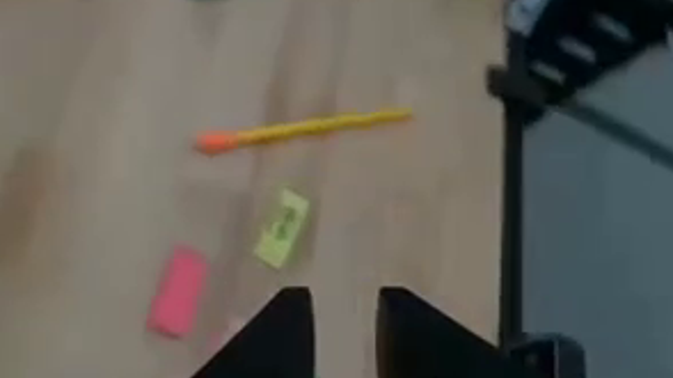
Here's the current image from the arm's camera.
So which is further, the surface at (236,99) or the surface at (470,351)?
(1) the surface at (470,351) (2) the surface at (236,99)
(2) the surface at (236,99)
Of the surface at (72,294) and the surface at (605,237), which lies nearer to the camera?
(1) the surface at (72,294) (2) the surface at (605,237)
(1) the surface at (72,294)
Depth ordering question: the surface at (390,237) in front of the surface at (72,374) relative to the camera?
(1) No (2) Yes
(1) No
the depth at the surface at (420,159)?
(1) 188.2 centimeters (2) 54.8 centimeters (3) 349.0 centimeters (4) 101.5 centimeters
(2) 54.8 centimeters
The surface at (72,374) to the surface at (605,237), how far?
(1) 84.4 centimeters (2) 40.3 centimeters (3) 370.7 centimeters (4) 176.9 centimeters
(4) 176.9 centimeters
